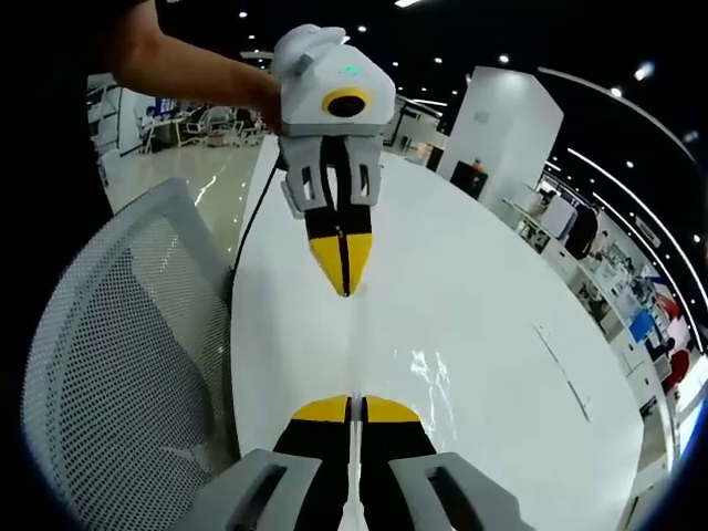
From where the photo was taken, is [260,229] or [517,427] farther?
[260,229]

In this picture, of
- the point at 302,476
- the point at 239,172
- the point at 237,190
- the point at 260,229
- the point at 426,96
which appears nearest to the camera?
the point at 302,476

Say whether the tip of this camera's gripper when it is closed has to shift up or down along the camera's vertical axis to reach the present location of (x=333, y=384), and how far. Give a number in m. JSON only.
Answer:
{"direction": "down", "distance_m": 0.050}

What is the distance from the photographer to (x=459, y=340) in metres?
0.333

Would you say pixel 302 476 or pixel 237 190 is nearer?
pixel 302 476

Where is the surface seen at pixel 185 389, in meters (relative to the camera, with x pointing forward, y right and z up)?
(0.167, -0.166, -0.101)

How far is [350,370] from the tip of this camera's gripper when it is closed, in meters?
0.135

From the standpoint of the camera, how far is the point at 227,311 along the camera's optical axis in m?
0.287

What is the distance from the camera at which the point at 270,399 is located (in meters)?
0.204

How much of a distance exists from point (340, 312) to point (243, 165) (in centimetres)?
362.1

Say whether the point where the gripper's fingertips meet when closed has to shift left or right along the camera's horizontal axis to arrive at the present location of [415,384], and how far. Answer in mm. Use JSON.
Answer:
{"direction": "right", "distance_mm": 62}

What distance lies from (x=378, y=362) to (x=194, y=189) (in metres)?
2.897

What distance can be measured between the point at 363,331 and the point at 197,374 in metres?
0.212

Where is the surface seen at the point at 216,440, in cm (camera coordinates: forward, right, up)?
(16.7, -14.1, -15.7)

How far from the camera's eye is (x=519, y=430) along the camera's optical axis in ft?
0.738

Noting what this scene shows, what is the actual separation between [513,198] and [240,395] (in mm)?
2877

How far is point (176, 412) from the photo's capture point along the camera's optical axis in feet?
0.458

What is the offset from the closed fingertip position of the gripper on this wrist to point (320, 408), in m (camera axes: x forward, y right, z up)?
(-0.042, -0.025, 0.005)

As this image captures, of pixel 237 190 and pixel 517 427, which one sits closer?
pixel 517 427

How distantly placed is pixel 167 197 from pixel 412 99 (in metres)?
6.404

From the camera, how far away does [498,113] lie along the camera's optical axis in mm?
1733

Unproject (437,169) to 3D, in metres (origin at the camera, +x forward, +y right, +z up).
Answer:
(2.764, 1.131, 1.600)

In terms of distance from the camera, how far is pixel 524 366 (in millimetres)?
322

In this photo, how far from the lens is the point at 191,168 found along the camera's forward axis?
2549 mm

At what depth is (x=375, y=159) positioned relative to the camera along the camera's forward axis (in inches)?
6.52

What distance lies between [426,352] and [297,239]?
0.296 metres

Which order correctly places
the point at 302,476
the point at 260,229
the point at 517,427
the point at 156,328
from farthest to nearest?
1. the point at 260,229
2. the point at 517,427
3. the point at 156,328
4. the point at 302,476
